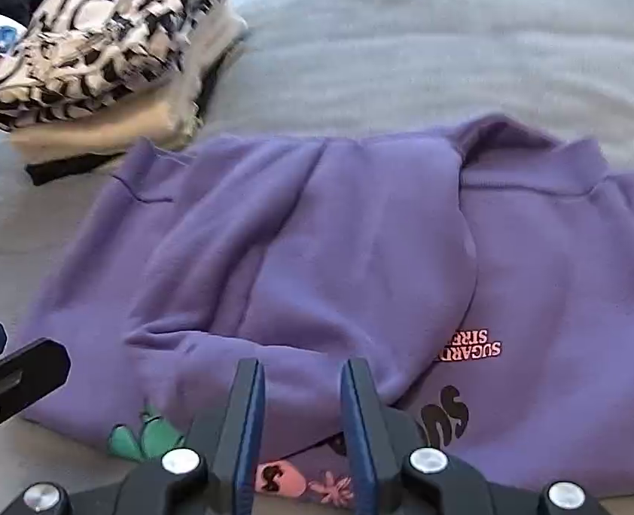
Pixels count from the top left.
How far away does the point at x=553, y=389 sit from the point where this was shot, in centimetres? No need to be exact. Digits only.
23
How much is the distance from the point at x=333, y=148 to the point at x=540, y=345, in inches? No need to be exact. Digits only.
8
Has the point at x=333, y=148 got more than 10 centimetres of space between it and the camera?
yes
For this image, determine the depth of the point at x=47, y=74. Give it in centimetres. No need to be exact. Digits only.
44
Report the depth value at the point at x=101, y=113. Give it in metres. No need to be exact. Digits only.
0.48
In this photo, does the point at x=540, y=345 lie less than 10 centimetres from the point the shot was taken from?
no
